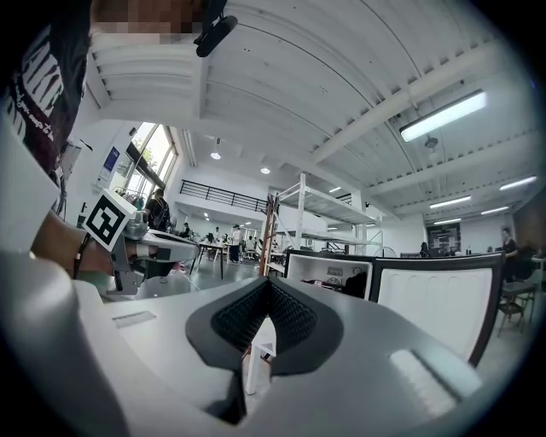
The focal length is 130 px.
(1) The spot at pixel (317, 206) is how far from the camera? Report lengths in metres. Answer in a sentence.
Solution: The camera is separated from the spot at pixel (317, 206) by 1.74m.
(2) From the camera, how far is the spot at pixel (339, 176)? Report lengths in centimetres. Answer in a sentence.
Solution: The spot at pixel (339, 176) sits 237cm from the camera.
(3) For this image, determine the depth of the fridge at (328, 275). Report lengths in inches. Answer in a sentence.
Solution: Seen from the camera, the fridge at (328, 275) lies at a depth of 26in.
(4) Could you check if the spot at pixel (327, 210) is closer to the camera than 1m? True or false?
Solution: false
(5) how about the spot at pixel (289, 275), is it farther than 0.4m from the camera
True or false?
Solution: true
